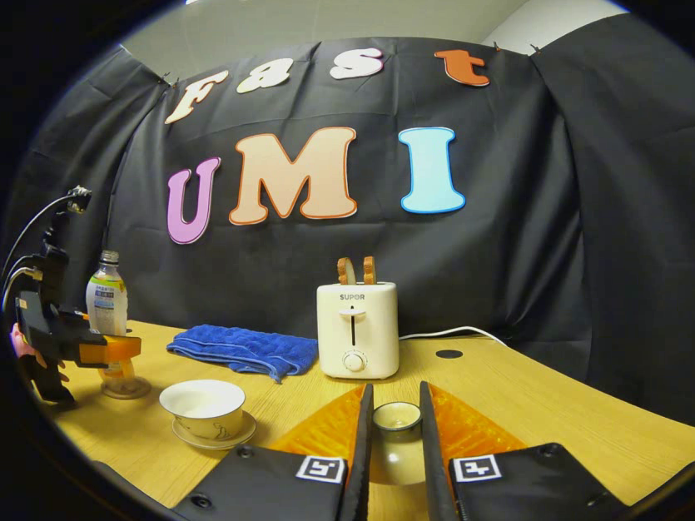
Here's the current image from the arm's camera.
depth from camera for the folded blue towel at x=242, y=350 Maybe 18.3 inches.
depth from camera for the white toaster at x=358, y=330 Maybe 15.4 inches.
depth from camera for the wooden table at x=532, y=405 Maybe 8.5 inches.
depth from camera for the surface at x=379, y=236 Maybe 27.6 inches.
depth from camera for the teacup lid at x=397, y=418 Maybe 4.4 inches.
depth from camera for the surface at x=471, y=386 Maybe 12.5 inches.
